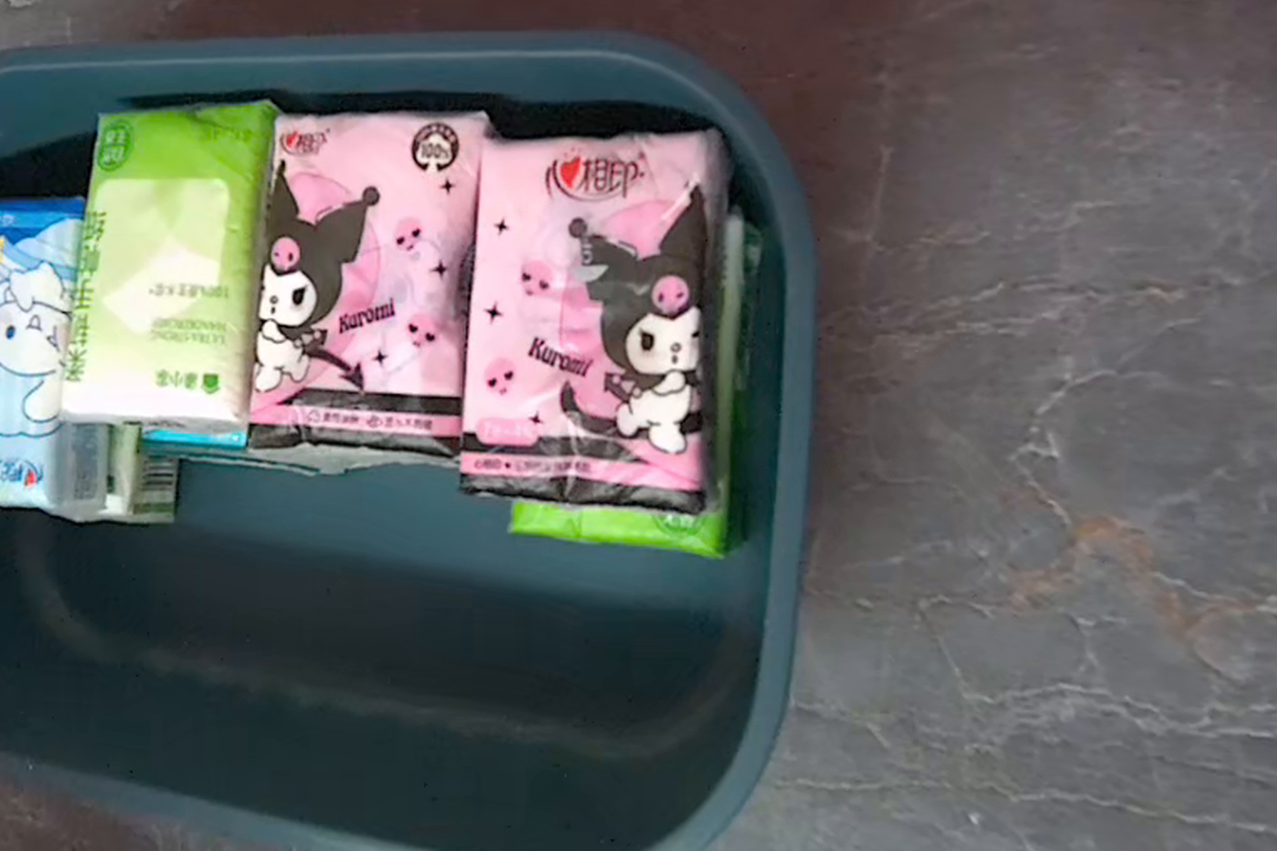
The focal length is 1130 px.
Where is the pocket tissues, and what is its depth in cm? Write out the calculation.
Position in the image: (398, 282)
Endpoints: (263, 266), (470, 282)
Size in pixels = √((470 − 263)² + (282 − 266)²) = 208 px
Actual size ≈ 4.9 cm
Distance = focal length × actual size ÷ size in pixels = 1130 × 4.9 ÷ 208 = 26.6 cm
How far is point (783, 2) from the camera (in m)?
0.290
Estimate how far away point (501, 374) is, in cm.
24.1
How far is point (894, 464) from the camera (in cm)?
27.0
